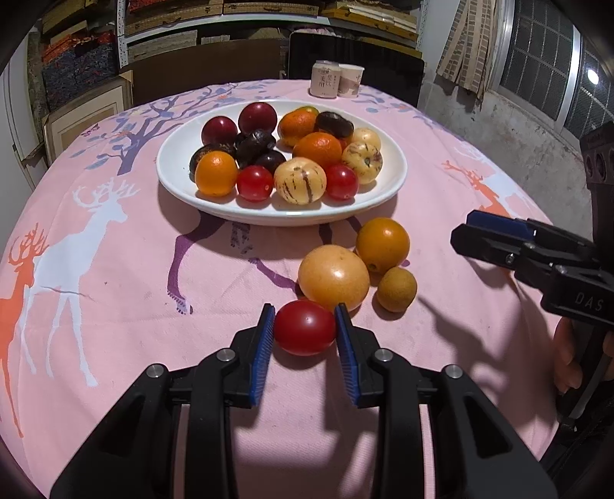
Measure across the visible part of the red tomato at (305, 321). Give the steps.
Physical span ≈ 2.9 cm
Opposite edges: (305, 298), (305, 356)
Span in pixels = 356 − 298 = 58 px
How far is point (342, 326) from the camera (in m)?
0.102
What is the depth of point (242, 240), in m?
0.171
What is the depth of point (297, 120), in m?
0.226
